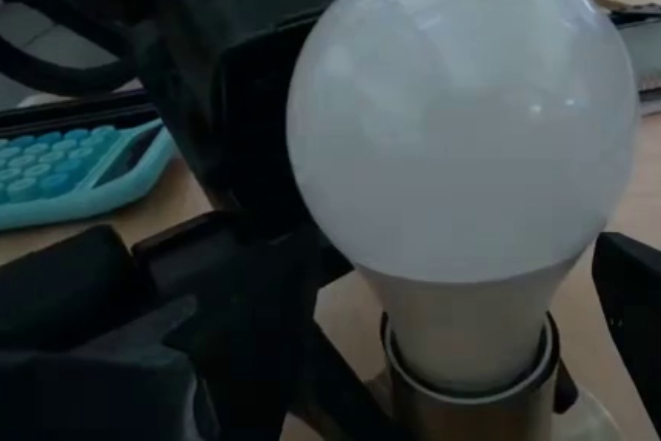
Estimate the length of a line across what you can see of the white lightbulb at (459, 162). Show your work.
Real span: about 5.5 cm
Endpoints: (291, 90), (604, 225)
Apparent span = sqrt((604 - 291)^2 + (225 - 90)^2) = 341 px
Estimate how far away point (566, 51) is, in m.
0.07
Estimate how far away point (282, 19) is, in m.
0.11
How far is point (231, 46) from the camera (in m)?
0.10
